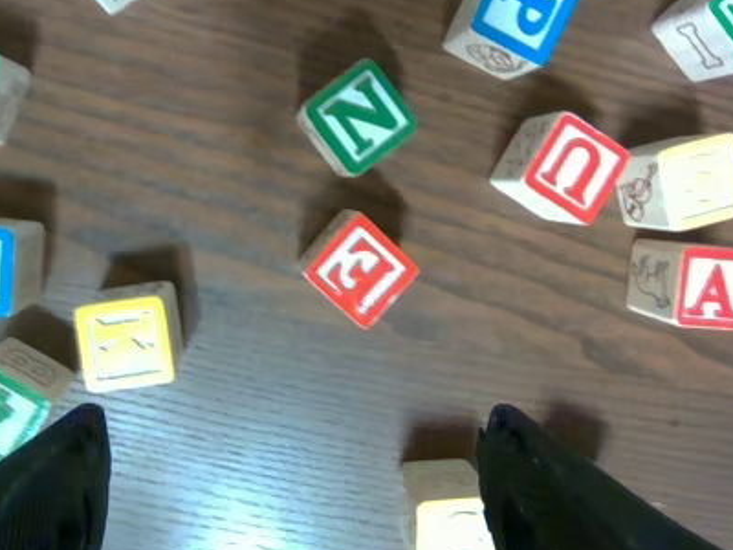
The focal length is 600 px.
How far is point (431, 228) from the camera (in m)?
0.236
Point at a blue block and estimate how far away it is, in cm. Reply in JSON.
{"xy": [528, 0], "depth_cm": 20.0}
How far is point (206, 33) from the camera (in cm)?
22.5
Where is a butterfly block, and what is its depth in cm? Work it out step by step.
Position in the image: (691, 281)
Edge pixels: (688, 327), (697, 245)
Span in pixels = sqrt((697 - 688)^2 + (327 - 245)^2) = 82 px
True span: about 3.0 cm
Distance = focal length * true span / span in pixels = 600 * 3.0 / 82 = 22.0 cm
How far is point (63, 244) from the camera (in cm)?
22.8
